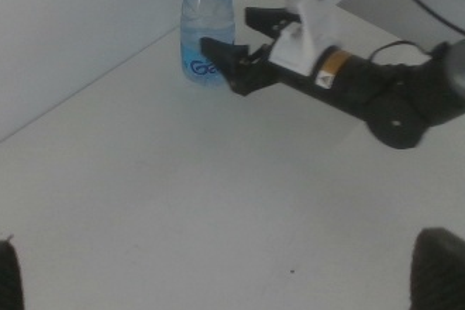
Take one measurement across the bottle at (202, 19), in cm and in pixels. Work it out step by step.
Actual size ≈ 6.0 cm
Endpoints: (181, 19), (233, 19)
Apparent size = 233 - 181 = 52 px
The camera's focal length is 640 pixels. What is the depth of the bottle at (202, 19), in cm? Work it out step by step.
Distance from the camera = focal length · actual size / apparent size = 640 · 6.0 / 52 = 73.8 cm
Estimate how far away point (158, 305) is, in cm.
60.2
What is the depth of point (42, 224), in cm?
66.6
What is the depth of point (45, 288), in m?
0.62
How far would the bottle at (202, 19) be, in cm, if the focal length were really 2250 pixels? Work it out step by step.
Distance from the camera = focal length · actual size / apparent size = 2250 · 6.0 / 52 = 259.6 cm
